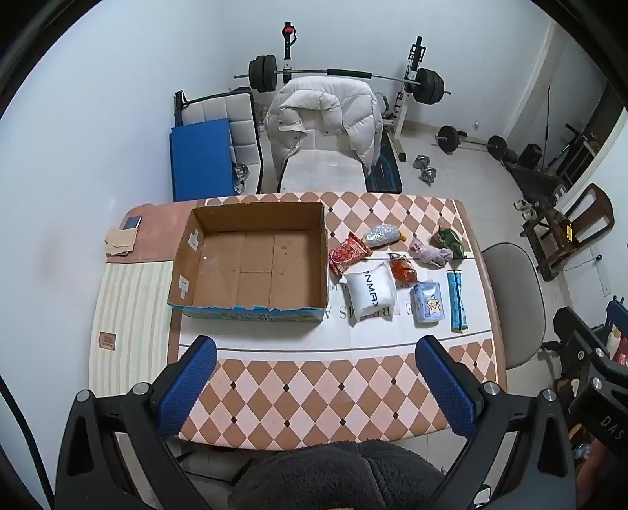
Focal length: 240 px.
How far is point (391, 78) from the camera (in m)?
1.333
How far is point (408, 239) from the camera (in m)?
0.633
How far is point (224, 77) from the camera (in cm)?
130.1
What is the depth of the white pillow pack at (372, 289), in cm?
54.4
